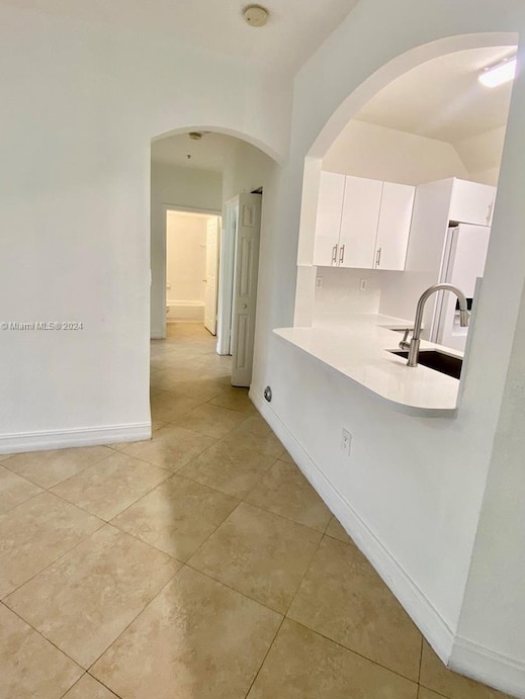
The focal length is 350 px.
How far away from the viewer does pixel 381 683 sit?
129cm

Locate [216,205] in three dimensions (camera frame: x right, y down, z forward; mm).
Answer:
(-776, -2521, 5847)

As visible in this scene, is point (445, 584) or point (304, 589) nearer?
point (445, 584)

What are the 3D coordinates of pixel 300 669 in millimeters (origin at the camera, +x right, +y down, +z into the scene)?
(143, 1140, 1326)

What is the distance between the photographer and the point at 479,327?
117 centimetres

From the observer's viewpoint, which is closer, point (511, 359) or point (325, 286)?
point (511, 359)

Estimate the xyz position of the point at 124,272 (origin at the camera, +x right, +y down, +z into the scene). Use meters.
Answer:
(-1.00, -0.58, 2.52)

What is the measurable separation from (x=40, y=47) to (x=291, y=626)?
3390 millimetres

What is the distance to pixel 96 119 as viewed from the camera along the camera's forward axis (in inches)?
87.5

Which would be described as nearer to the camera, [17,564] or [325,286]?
[17,564]

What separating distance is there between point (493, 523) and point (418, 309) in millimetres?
906

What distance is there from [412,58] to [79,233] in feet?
7.22

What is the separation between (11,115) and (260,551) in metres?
2.92

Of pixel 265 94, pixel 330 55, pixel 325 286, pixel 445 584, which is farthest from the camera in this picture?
pixel 325 286

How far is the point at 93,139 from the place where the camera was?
225 cm

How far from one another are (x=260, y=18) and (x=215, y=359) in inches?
156

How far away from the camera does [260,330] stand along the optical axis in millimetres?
3539

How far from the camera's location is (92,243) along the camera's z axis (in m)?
2.41

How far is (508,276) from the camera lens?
1.07 meters

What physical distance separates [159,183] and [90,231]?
3632 mm

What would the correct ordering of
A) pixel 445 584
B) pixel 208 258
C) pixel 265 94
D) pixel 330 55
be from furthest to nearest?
pixel 208 258, pixel 265 94, pixel 330 55, pixel 445 584

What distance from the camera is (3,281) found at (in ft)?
7.57

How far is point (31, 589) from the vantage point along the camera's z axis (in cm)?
159
